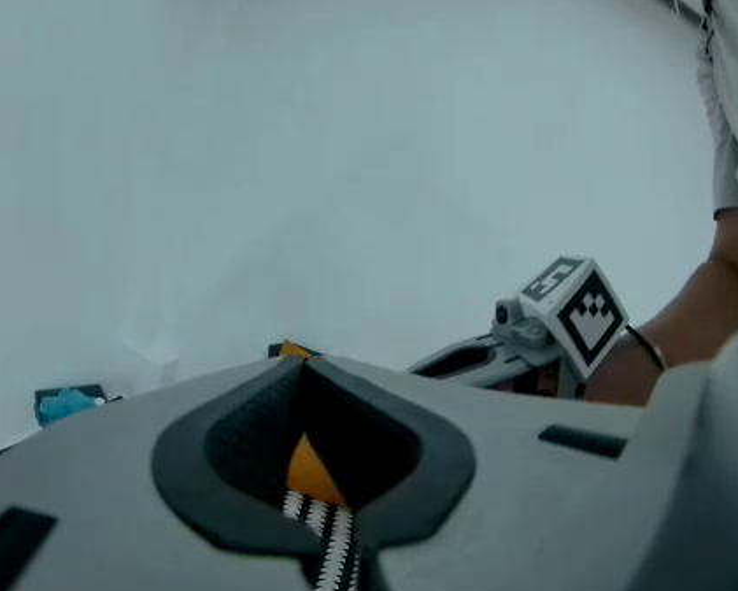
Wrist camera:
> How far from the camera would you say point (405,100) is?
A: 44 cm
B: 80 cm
B: 80 cm
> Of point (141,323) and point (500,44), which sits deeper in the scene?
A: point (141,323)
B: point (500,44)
A: point (141,323)
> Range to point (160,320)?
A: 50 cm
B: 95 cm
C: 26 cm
B: 95 cm
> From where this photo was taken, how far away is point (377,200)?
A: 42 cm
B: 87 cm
B: 87 cm
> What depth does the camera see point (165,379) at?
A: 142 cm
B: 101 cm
B: 101 cm
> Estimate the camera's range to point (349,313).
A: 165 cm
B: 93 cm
B: 93 cm
